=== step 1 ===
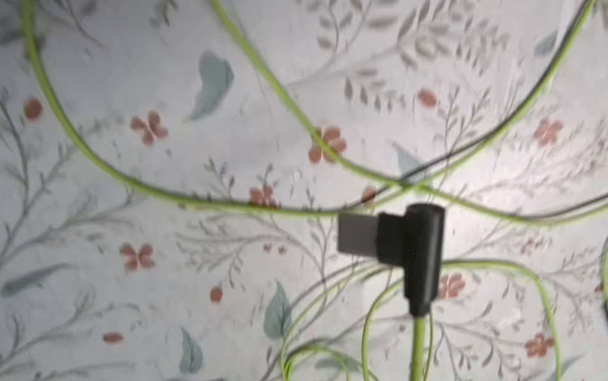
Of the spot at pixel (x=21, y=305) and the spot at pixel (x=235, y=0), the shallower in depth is the spot at pixel (x=235, y=0).
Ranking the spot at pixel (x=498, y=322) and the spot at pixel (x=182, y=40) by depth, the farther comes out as the spot at pixel (x=498, y=322).
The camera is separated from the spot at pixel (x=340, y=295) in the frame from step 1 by 21.4 centimeters.
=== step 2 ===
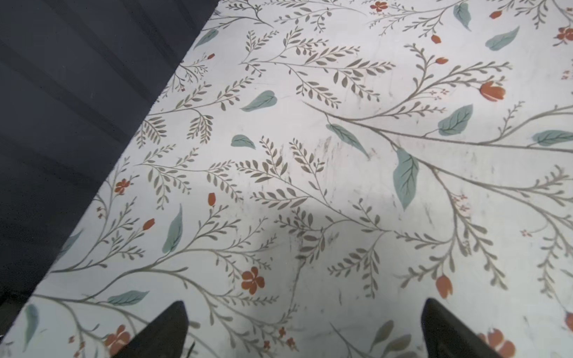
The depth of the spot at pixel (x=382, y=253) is 13.2 centimeters.
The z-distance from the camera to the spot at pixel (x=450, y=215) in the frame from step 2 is 13.1 centimeters.
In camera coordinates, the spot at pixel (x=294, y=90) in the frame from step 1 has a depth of 18.0 centimeters.
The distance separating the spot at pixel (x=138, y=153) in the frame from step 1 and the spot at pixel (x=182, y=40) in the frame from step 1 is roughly 4.6 centimeters.
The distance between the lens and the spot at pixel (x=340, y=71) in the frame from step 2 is 19.8 centimeters.
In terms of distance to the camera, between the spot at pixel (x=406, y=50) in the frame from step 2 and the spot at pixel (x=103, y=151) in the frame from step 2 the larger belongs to the spot at pixel (x=103, y=151) in the frame from step 2.
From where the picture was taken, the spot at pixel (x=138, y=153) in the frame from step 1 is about 19.1 centimeters away.
